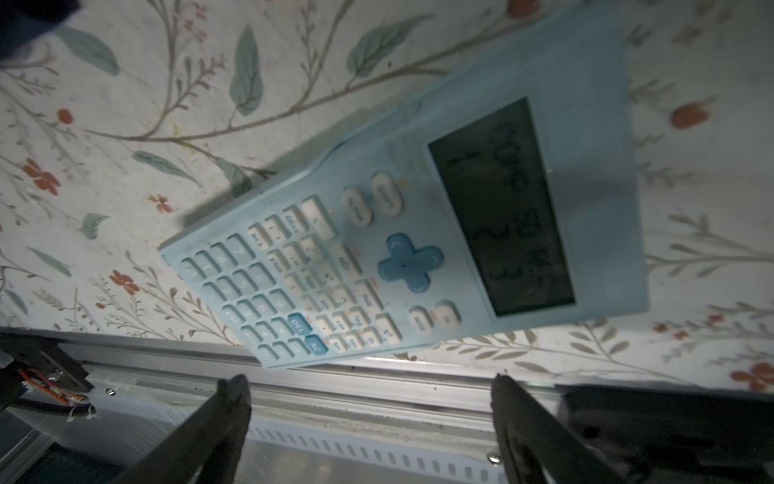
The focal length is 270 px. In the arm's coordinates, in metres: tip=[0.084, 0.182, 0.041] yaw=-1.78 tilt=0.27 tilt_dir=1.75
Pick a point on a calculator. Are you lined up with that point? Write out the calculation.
Calculator: at (458, 224)
Going straight down, the gripper lands at: (382, 343)
Error right in the image ≈ 0.021 m
Error up in the image ≈ 0.055 m
Image right, in the arm's axes = (cos(yaw), sin(yaw)) = (cos(-1.78), sin(-1.78)) = (-0.208, -0.978)
Image up, in the arm's axes = (-sin(yaw), cos(yaw)) = (0.978, -0.208)
Move = error right · image right + error up · image up = 0.021 · (-0.208, -0.978) + 0.055 · (0.978, -0.208) = (0.049, -0.032) m
Target = tip + move = (0.084, 0.182) + (0.049, -0.032) = (0.133, 0.150) m
Distance to move = √(0.049² + (-0.032)²) = 0.059 m
Lined up (within 0.02 m)? 0.059 ≥ 0.02, so no
